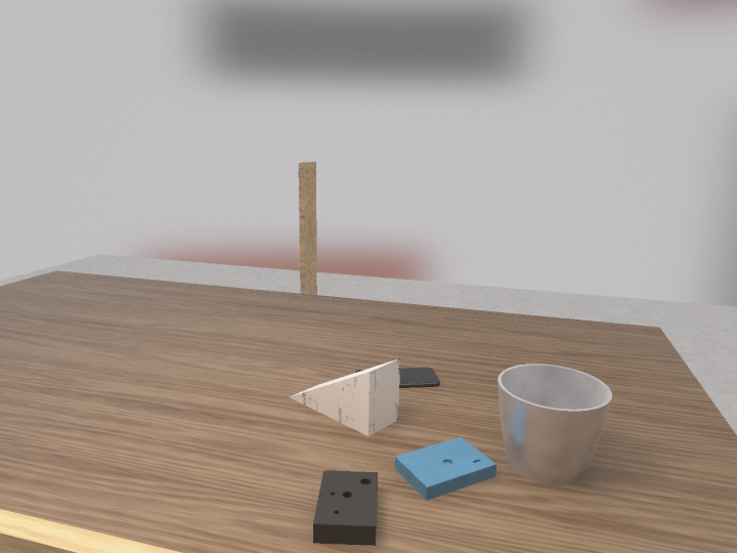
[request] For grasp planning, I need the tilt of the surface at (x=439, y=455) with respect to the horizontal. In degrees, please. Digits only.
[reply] 1
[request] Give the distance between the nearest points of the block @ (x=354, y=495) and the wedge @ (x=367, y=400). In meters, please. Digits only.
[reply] 0.126
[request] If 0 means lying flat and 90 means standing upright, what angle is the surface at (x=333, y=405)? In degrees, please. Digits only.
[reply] 90
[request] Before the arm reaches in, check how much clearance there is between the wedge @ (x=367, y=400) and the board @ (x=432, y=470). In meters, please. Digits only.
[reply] 0.088
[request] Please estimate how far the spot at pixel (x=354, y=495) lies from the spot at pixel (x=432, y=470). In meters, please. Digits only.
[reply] 0.114
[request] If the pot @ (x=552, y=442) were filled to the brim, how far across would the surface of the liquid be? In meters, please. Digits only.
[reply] 0.134
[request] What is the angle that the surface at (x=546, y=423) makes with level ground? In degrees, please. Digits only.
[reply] 83
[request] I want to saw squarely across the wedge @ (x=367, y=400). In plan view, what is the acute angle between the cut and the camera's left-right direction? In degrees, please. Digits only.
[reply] 48
